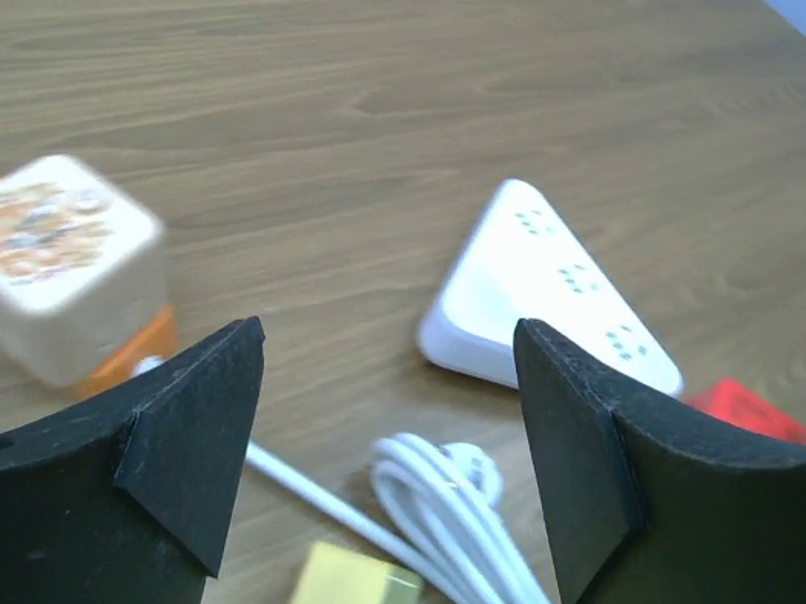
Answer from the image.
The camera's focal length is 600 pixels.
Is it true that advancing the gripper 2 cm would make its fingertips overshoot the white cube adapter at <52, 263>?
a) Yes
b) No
b
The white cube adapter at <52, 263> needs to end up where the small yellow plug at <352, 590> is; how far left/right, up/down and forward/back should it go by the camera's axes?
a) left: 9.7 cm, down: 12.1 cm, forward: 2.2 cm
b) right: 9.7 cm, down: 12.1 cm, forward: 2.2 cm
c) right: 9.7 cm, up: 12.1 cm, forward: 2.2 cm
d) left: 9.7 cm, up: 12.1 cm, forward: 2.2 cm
b
